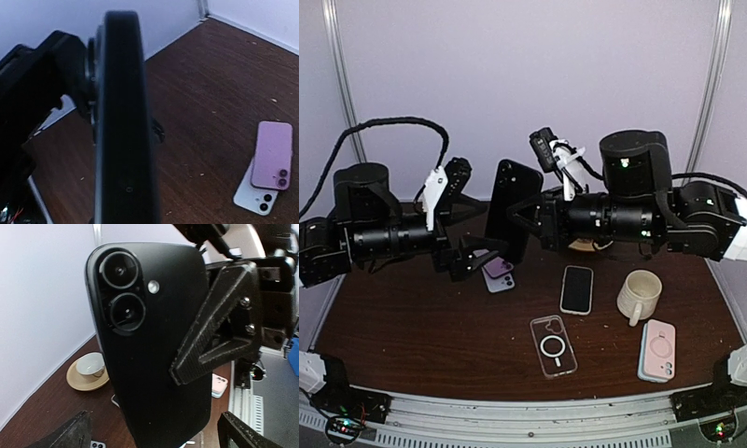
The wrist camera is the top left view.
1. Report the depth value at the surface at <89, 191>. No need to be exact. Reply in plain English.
The surface at <89, 191> appears at a camera distance of 53 cm.
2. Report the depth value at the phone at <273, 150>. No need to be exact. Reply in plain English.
The phone at <273, 150> appears at a camera distance of 48 cm.
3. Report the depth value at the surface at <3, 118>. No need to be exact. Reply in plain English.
The surface at <3, 118> appears at a camera distance of 13 cm.
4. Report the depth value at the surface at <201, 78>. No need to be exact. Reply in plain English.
The surface at <201, 78> appears at a camera distance of 67 cm.
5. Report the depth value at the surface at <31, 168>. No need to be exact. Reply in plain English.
The surface at <31, 168> appears at a camera distance of 17 cm.
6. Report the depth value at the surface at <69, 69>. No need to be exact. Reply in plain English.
The surface at <69, 69> appears at a camera distance of 15 cm.
